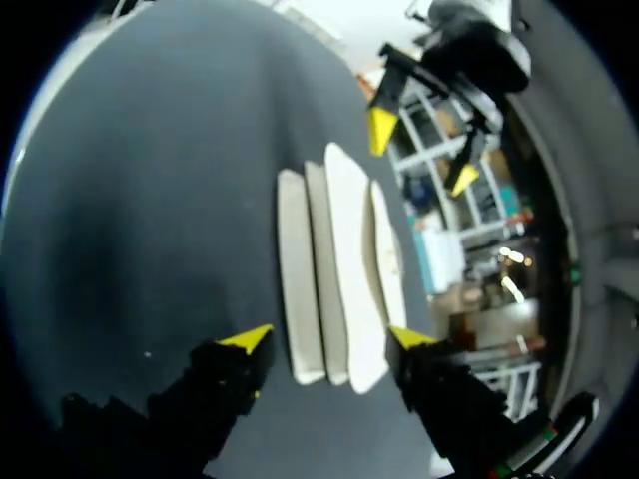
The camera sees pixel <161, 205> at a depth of 10.2 cm.
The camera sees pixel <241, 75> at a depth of 17.7 cm.
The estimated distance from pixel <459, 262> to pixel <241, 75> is 171.8 cm.
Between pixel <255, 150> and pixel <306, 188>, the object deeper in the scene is pixel <306, 188>.
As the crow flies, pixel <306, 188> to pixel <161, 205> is 13.7 cm.
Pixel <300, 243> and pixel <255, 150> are 9.9 cm apart.
